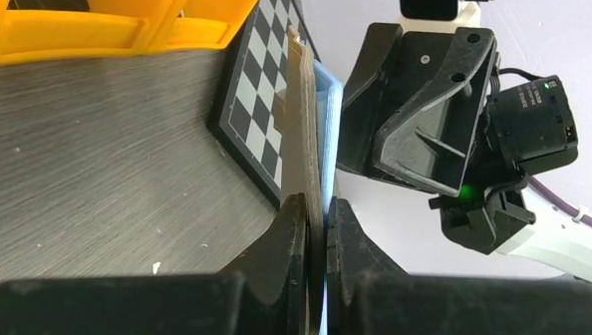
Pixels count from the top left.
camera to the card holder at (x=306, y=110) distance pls ~125 millimetres
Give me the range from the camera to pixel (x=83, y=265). ~269 millimetres
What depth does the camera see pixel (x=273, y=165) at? ~497 millimetres
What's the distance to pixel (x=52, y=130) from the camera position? ~259 millimetres
